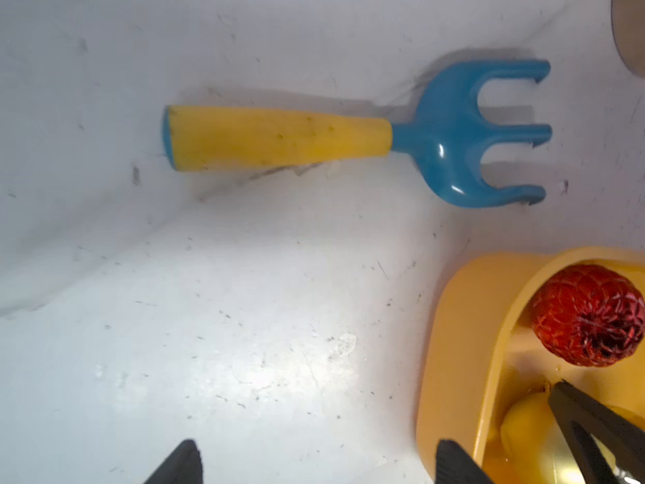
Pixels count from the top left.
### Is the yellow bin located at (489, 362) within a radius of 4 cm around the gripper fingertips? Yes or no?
no

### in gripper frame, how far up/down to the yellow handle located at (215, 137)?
up: 6.6 cm

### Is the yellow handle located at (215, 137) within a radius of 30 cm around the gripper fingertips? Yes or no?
yes

